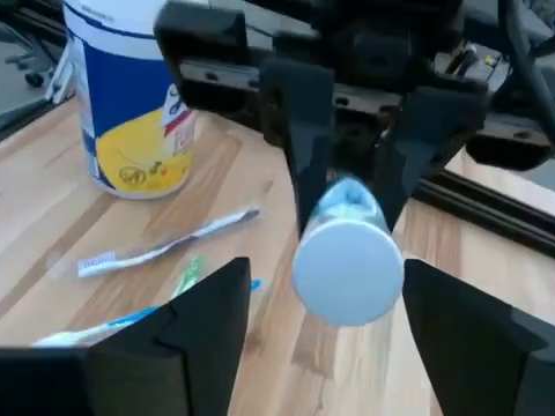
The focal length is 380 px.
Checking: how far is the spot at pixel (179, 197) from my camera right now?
Looks like 0.418 metres.
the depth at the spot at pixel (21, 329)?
Close to 0.290 metres.
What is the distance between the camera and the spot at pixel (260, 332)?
0.335 metres or so.
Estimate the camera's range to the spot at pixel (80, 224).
I'd say 0.364 metres.
